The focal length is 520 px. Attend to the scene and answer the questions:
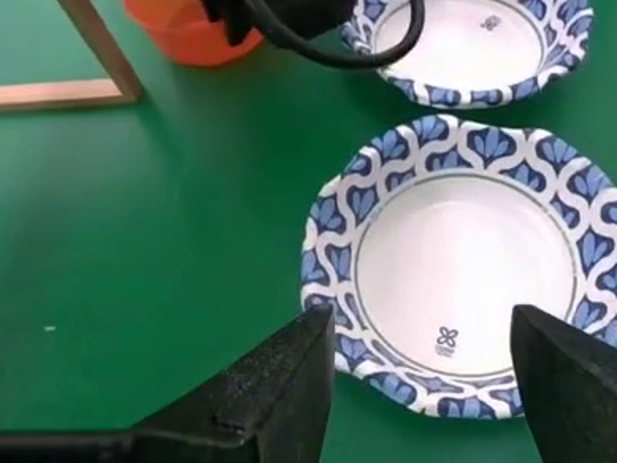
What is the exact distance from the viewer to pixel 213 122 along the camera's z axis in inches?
15.65

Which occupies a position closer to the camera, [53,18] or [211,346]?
[211,346]

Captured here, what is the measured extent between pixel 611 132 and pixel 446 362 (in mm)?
205

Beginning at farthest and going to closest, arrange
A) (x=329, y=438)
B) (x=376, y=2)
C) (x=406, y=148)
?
1. (x=376, y=2)
2. (x=406, y=148)
3. (x=329, y=438)

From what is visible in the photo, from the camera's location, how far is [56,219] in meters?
0.378

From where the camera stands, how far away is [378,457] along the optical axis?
0.267 meters

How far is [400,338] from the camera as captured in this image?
0.286 metres

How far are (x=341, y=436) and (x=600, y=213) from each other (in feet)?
0.615

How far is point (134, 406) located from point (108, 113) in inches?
9.05

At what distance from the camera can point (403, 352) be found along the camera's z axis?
0.923 ft

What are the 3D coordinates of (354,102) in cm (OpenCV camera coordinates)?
(3.6, -9.7, 38.4)

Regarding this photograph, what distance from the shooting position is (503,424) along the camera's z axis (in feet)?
0.863

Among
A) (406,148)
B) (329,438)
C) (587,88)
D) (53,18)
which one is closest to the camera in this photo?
(329,438)

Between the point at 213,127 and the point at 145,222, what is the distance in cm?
8.8

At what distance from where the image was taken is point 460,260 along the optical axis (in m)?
0.303

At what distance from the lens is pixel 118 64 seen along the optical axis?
39.7cm

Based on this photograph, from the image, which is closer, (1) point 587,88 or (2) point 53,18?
(1) point 587,88

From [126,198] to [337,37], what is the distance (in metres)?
0.209

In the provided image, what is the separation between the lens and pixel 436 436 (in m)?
0.266

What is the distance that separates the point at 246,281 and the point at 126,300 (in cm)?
7.7

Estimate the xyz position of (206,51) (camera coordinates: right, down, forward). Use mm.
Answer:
(-77, -139, 412)

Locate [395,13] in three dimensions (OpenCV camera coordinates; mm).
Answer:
(72, -177, 412)

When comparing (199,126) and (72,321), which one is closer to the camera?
(72,321)
